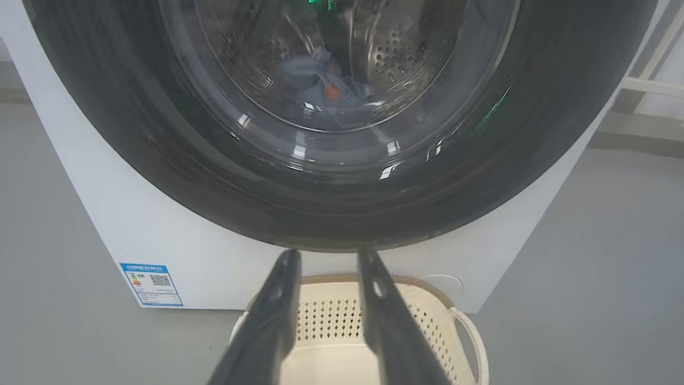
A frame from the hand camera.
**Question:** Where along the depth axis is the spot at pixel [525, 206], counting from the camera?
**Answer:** 16.2 in.

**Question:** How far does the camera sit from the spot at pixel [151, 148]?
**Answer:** 11.5 in.

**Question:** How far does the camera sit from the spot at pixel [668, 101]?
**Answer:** 44.4 in.

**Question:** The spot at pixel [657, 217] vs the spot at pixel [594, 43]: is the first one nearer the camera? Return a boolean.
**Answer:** False

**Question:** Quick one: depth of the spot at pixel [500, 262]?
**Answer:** 18.9 in.

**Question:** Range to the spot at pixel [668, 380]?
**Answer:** 19.6 in.

